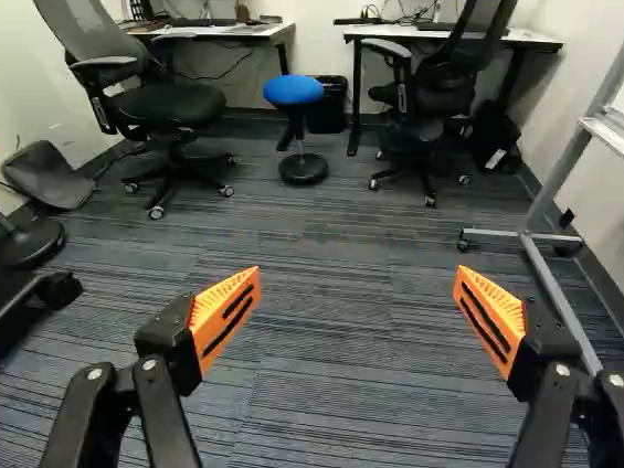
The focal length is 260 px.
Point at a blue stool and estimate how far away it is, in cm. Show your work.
Position in the image: (292, 93)
Edge pixels: (292, 76), (299, 184)
Size in pixels = √((299 − 292)² + (184 − 76)²) = 108 px
Physical size ≈ 60.1 cm
Distance from the camera = focal length × physical size / size in pixels = 260 × 60.1 / 108 = 144.7 cm
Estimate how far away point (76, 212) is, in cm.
148.1
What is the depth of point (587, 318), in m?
1.04
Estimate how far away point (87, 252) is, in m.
1.27
